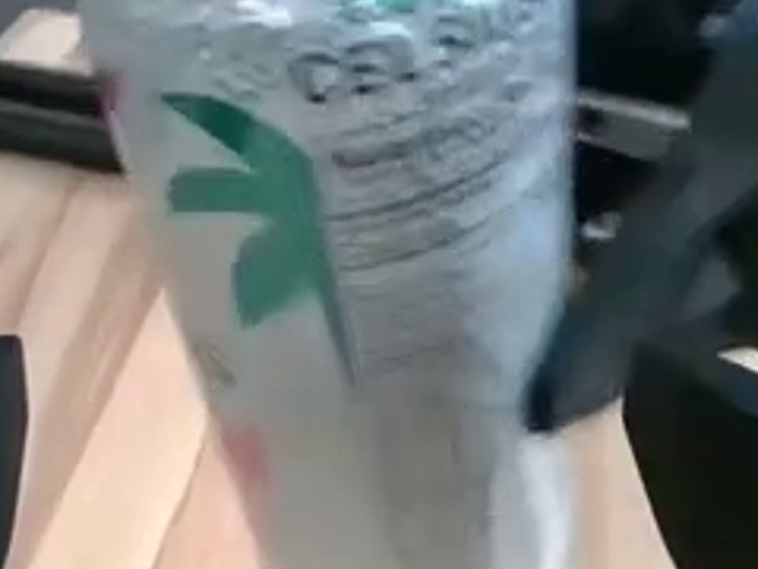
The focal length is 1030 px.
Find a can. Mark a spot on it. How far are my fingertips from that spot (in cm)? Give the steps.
Where the fingertips would meet: pixel (354, 390), depth ≈ 10.9 cm
Can: pixel (377, 226), depth ≈ 11.2 cm
Forward = object depth − fingertip depth = 11.2 − 10.9 = 0.3 cm
Right of the fingertips ≈ 0.3 cm
Down from the fingertips ≈ -1.7 cm
Total distance = √(forward² + right² + down²) = √(0.3² + 0.3² + (-1.7)²) = 1.8 cm
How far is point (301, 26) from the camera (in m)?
0.100
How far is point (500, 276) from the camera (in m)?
0.120
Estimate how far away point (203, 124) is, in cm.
10.9
